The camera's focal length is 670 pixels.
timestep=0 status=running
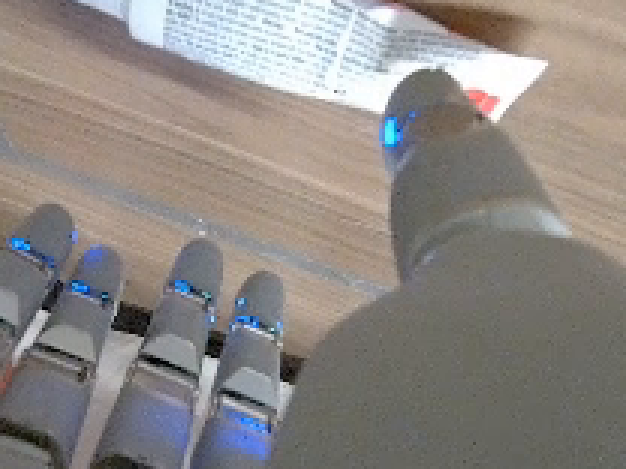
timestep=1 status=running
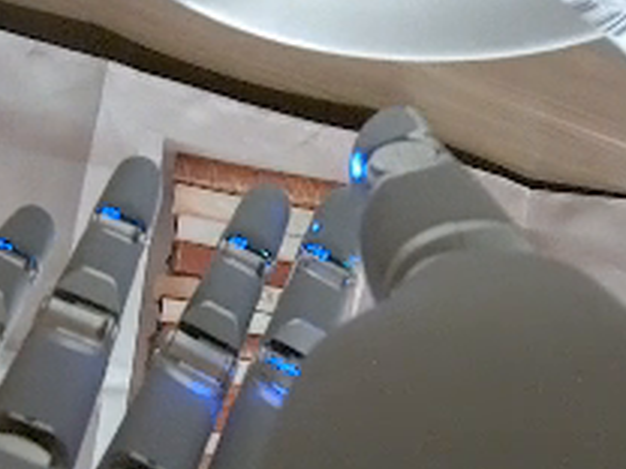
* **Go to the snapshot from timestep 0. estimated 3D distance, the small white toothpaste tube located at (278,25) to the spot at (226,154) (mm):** 110
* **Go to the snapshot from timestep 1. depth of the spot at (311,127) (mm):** 494
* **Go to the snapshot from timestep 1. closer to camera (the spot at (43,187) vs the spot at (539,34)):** spot at (539,34)
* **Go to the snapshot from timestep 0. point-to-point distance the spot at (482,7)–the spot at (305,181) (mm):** 116
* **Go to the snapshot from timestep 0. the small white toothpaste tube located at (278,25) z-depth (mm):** 168
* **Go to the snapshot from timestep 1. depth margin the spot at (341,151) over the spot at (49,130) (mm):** 102
